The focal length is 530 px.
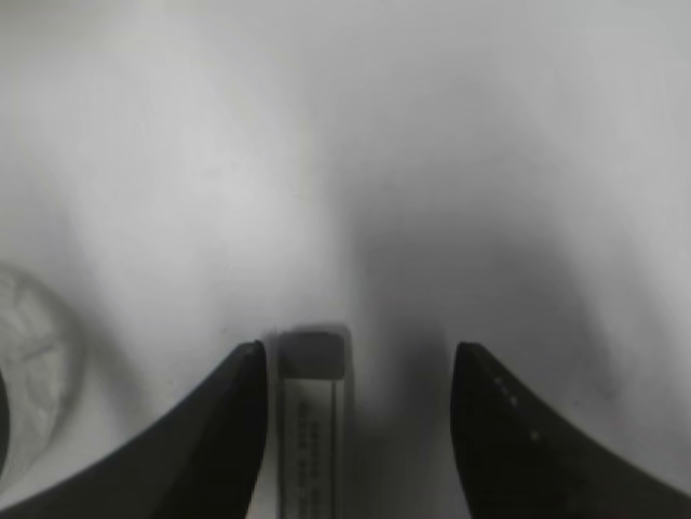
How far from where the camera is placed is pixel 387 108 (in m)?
0.12

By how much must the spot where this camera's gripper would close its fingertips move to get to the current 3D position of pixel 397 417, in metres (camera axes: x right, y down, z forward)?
(0.010, 0.008, 0.011)

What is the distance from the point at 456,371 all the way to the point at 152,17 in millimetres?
104

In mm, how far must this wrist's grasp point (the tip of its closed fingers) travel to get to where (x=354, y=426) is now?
15

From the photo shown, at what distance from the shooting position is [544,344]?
0.13 metres

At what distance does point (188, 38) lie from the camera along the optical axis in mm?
123

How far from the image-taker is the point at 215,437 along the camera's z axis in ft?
0.27

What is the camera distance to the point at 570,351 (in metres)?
0.13

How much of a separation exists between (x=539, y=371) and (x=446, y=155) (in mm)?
56

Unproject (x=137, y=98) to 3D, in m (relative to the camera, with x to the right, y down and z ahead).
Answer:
(-0.048, -0.033, 0.125)

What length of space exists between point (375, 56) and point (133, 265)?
0.08 metres

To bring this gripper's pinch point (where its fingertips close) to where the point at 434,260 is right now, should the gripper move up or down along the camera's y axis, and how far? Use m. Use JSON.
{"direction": "up", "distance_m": 0.031}

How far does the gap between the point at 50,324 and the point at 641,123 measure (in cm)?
14.7

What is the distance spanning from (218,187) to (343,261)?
3.5 centimetres

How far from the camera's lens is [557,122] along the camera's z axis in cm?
12.2

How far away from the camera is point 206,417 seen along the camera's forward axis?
0.09 m

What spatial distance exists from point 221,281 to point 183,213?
1.9 cm

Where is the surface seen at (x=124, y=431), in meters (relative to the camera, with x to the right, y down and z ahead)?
(-0.055, 0.047, 0.133)

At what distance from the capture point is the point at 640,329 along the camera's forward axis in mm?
126

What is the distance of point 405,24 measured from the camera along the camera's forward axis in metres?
0.12

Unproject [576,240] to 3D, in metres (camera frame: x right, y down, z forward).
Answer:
(0.054, 0.000, 0.125)

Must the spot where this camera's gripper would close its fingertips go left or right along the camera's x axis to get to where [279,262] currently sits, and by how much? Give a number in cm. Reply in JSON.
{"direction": "left", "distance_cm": 1.9}
